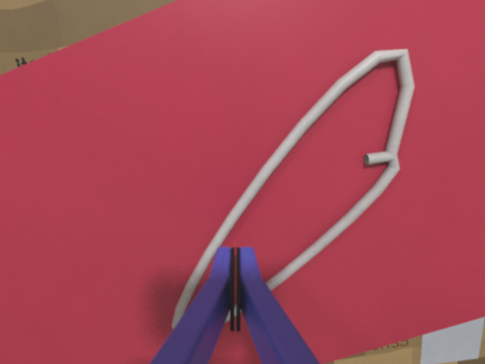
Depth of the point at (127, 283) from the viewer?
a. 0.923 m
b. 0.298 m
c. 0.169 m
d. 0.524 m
c
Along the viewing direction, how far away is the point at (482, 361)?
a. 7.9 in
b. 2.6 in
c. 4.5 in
a
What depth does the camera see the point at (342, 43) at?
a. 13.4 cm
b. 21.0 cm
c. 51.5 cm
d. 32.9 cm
a
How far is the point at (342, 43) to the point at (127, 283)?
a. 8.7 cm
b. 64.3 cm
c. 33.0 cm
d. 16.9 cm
d
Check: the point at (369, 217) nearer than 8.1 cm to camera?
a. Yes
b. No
b
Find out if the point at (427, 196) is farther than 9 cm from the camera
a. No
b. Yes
b
